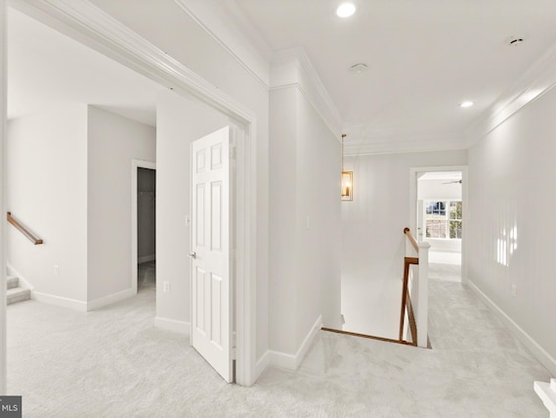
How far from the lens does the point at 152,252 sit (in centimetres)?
701

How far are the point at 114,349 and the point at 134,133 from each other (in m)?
3.07

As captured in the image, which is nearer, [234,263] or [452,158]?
[234,263]

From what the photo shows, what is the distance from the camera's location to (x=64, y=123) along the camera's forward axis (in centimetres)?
393

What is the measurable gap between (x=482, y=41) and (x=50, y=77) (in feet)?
13.1

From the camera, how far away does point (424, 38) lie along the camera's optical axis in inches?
90.0

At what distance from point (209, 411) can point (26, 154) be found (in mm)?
4523

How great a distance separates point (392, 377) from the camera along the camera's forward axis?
2356 millimetres

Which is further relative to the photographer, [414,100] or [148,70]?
[414,100]

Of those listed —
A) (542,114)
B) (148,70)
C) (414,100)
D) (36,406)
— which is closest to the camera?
(148,70)

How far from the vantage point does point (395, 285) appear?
5.71 m

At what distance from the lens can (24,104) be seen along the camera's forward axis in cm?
375

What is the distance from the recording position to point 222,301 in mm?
2301

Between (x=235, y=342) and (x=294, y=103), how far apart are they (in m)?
1.99

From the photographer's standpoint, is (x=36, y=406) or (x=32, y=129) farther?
(x=32, y=129)

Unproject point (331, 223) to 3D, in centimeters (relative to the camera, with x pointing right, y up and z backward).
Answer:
(74, -20, -415)

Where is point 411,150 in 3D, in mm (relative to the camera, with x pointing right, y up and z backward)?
(2478, 1091, -5611)

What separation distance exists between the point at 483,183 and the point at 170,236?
4441 millimetres

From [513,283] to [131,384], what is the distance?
3913 mm

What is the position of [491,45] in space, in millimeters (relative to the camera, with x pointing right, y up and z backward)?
(1673, 1286, -2402)

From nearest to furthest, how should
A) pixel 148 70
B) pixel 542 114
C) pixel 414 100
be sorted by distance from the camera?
pixel 148 70 < pixel 542 114 < pixel 414 100

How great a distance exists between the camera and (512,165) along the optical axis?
3.41 m

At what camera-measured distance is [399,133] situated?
5.23m
